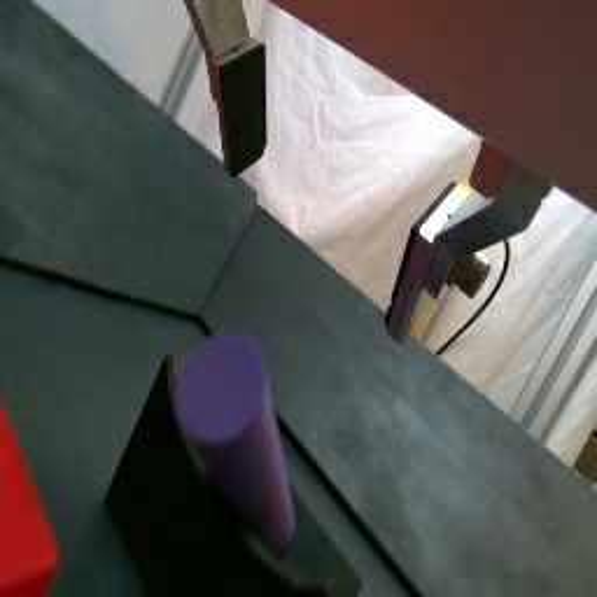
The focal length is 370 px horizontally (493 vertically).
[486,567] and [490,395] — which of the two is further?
[490,395]

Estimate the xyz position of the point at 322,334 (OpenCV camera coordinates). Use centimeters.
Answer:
(4.2, 3.3, 48.6)

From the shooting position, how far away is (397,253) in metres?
0.61

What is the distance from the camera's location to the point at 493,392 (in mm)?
518

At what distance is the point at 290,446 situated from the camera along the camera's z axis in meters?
0.40

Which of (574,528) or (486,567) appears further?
(574,528)

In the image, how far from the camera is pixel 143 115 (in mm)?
462

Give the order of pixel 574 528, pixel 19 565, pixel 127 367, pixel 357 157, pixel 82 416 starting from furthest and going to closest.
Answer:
pixel 357 157, pixel 574 528, pixel 127 367, pixel 82 416, pixel 19 565

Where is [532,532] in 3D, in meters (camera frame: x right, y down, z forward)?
(0.233, 0.168, 0.349)

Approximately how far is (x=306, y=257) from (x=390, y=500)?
0.979 ft

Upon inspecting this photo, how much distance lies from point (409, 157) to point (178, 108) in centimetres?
62.8

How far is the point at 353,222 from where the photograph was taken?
64.2 centimetres

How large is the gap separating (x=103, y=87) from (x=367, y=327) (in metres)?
0.39

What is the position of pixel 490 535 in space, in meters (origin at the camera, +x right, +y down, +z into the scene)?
(0.191, 0.169, 0.347)

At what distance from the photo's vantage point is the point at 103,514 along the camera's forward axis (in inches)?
7.86

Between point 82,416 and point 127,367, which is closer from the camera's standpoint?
point 82,416

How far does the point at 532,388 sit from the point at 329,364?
10.35 inches

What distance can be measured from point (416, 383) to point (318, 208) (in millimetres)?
329

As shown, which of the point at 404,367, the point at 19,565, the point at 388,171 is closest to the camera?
the point at 19,565

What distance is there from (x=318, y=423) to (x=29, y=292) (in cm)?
29.6

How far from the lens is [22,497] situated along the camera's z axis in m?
0.12

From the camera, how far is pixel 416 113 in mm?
639

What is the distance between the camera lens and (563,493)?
371 mm
